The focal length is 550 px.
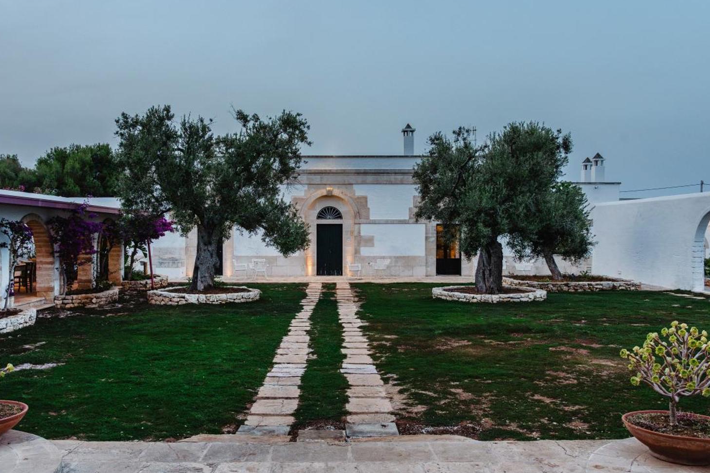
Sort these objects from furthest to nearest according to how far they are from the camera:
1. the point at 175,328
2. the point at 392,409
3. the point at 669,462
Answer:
the point at 175,328 → the point at 392,409 → the point at 669,462

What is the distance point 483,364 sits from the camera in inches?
280

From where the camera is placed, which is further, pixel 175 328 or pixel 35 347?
pixel 175 328

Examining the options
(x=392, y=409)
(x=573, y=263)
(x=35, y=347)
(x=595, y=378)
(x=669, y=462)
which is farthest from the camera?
(x=573, y=263)

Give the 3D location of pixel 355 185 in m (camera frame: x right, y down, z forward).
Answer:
(-0.01, -2.00, 22.29)

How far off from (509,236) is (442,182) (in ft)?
7.03

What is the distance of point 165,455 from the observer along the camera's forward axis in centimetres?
375

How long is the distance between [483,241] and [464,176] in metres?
1.86

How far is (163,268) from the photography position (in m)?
21.4

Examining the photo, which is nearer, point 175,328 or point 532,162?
point 175,328

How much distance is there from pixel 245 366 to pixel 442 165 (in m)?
9.20

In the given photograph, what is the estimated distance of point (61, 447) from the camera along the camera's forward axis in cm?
390

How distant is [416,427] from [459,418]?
0.47 m

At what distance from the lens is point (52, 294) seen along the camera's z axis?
42.4 feet

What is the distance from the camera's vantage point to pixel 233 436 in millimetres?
4398

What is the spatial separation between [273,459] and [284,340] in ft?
16.9

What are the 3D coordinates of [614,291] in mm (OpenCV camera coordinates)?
(7951, 1715, 17441)

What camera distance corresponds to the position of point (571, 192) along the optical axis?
48.0 ft

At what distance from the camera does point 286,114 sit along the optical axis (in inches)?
542

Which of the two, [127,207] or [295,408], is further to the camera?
[127,207]

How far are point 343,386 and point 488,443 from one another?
225cm

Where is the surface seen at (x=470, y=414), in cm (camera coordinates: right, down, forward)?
(105, 163, 505)

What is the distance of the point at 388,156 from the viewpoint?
22.4 metres
